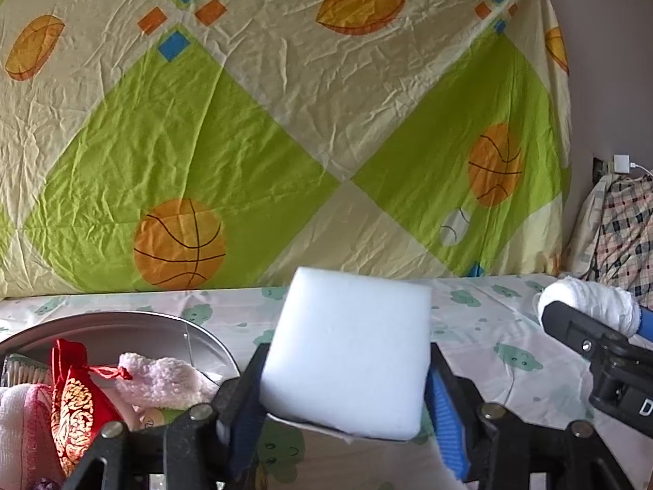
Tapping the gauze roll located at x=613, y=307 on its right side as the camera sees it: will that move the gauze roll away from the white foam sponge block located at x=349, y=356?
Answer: No
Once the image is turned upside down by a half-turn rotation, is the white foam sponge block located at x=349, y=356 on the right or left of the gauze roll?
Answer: Right
